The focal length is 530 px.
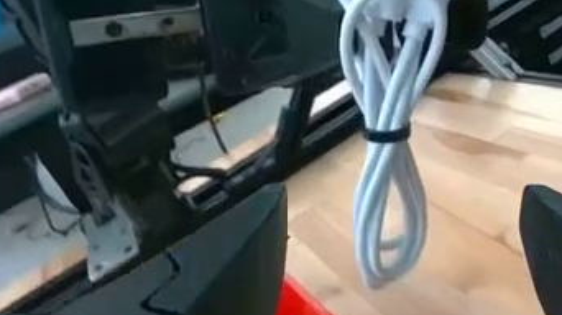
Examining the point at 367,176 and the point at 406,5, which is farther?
the point at 367,176

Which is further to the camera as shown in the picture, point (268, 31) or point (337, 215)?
point (337, 215)

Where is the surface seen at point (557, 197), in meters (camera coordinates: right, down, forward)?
(0.050, 0.008, 0.092)

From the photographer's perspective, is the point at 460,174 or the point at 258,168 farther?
the point at 258,168

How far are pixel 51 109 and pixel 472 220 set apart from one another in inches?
26.62

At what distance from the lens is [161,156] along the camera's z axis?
547 mm

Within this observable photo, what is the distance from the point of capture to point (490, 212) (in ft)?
1.20

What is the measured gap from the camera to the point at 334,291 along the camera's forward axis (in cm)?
37.8

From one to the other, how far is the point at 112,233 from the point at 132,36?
1.406 feet

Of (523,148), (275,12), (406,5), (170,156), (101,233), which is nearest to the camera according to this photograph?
(406,5)

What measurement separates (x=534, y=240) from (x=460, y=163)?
358 mm

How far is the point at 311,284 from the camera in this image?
15.68 inches

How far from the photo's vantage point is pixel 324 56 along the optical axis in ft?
0.54

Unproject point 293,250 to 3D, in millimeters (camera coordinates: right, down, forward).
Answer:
(12, 76, 449)

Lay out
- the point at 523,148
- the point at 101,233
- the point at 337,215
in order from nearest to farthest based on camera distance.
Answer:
the point at 523,148 < the point at 337,215 < the point at 101,233

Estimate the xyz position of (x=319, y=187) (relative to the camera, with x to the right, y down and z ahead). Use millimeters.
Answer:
(39, 29, 519)

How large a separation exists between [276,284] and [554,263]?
0.05 meters

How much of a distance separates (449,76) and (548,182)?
0.890ft

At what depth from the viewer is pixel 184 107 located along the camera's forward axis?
863 millimetres

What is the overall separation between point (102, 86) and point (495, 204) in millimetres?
279

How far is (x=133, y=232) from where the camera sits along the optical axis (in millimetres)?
552

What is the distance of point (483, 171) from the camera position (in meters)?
0.41

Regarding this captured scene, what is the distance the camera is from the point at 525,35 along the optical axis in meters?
0.64
